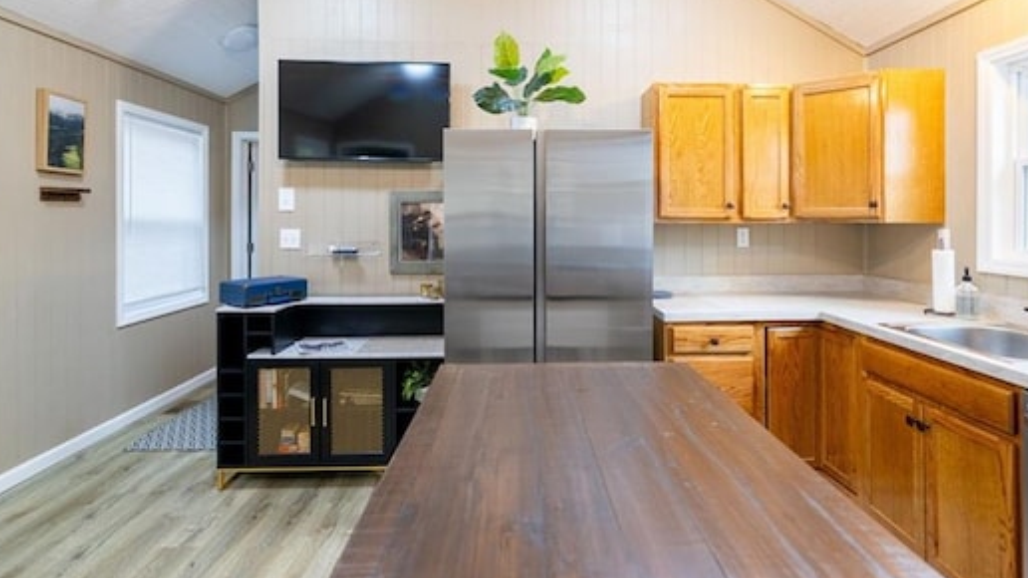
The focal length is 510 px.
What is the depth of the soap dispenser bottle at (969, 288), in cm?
244.5
